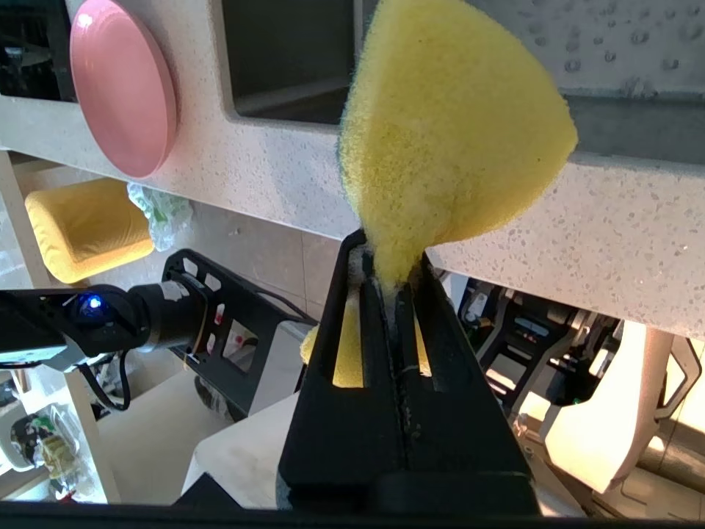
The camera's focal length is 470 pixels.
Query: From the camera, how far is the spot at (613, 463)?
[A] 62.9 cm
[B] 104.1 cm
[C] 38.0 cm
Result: B
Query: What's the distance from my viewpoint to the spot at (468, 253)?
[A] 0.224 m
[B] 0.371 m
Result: B
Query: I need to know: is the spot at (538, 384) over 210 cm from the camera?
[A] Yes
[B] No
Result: B
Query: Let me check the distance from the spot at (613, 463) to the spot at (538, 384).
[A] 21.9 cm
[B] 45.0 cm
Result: A
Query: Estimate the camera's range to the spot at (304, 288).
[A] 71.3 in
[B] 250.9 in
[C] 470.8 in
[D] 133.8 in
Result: A
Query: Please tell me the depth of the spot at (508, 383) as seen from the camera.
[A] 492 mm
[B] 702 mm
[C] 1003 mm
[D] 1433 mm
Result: C
